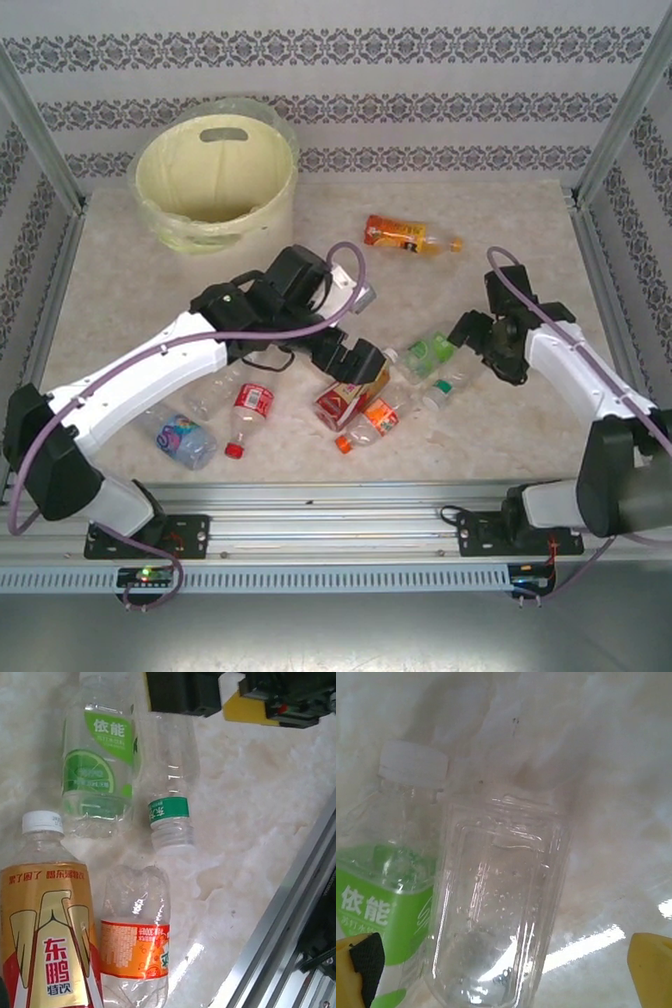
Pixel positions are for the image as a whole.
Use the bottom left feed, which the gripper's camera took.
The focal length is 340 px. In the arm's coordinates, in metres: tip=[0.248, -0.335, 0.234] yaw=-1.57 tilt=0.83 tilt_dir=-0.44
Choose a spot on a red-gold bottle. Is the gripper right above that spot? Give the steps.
Red-gold bottle: pixel (49, 979)
Going straight down, the gripper lands at: (80, 976)
Offset right in the picture ~ -0.020 m
Offset up in the picture ~ -0.002 m
Picture right, in the arm's axes = (cos(yaw), sin(yaw)) = (cos(-1.57), sin(-1.57)) = (0.001, -1.000)
Picture up, in the arm's axes = (-sin(yaw), cos(yaw)) = (1.000, 0.001)
Move = offset right * picture right + offset up * picture up = -0.020 * (0.001, -1.000) + (-0.002) * (1.000, 0.001) = (-0.002, 0.020) m
New position = tip + move = (0.248, -0.335) + (-0.002, 0.020) = (0.246, -0.315) m
Length of the move = sqrt((-0.002)**2 + 0.020**2) = 0.02010 m
Lined up (within 0.02 m)? 0.02010 >= 0.02, so no
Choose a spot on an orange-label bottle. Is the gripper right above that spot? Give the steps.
Orange-label bottle: pixel (135, 958)
Going straight down, the gripper lands at: (80, 976)
Offset right in the picture ~ 0.042 m
Offset up in the picture ~ 0.012 m
Picture right, in the arm's axes = (cos(yaw), sin(yaw)) = (cos(-1.57), sin(-1.57)) = (0.001, -1.000)
Picture up, in the arm's axes = (-sin(yaw), cos(yaw)) = (1.000, 0.001)
Move = offset right * picture right + offset up * picture up = 0.042 * (0.001, -1.000) + 0.012 * (1.000, 0.001) = (0.012, -0.042) m
New position = tip + move = (0.248, -0.335) + (0.012, -0.042) = (0.260, -0.377) m
Length of the move = sqrt(0.012**2 + (-0.042)**2) = 0.044 m
Lined up (within 0.02 m)? 0.044 >= 0.02, so no
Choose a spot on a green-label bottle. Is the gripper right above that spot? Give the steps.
Green-label bottle: pixel (101, 756)
Going straight down, the gripper lands at: (80, 976)
Offset right in the picture ~ 0.004 m
Offset up in the picture ~ 0.171 m
Picture right, in the arm's axes = (cos(yaw), sin(yaw)) = (cos(-1.57), sin(-1.57)) = (0.001, -1.000)
Picture up, in the arm's axes = (-sin(yaw), cos(yaw)) = (1.000, 0.001)
Move = offset right * picture right + offset up * picture up = 0.004 * (0.001, -1.000) + 0.171 * (1.000, 0.001) = (0.171, -0.004) m
New position = tip + move = (0.248, -0.335) + (0.171, -0.004) = (0.419, -0.339) m
Length of the move = sqrt(0.171**2 + (-0.004)**2) = 0.171 m
Lined up (within 0.02 m)? 0.171 >= 0.02, so no
